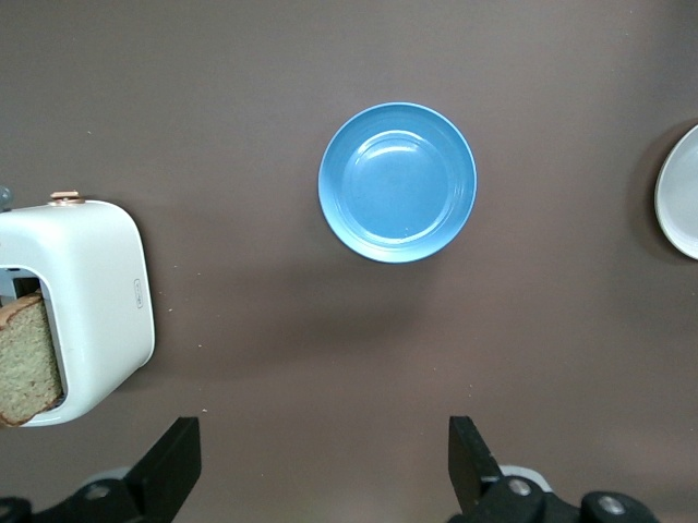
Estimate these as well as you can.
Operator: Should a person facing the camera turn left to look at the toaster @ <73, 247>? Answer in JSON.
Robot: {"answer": "no"}
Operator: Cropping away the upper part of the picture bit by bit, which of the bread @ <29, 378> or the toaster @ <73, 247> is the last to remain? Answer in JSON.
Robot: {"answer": "the bread"}
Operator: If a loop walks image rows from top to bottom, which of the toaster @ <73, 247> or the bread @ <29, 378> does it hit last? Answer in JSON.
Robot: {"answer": "the bread"}
